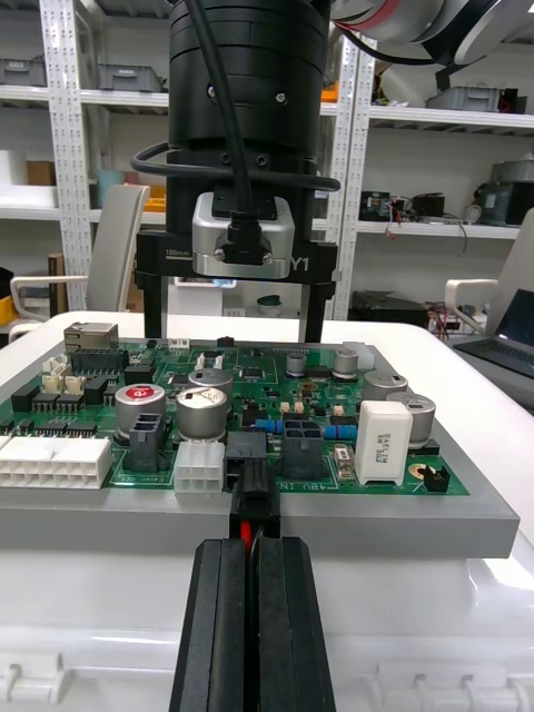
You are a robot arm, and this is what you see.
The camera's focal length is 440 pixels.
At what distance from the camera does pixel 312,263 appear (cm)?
roughly 23.5 centimetres
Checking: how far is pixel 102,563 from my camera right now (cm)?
roughly 13.6 centimetres
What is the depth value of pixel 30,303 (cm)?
roughly 266.9 centimetres
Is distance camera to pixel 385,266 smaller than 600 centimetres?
yes
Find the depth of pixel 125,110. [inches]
roughly 101.7 inches
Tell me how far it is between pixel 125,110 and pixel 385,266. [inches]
roughly 76.1 inches
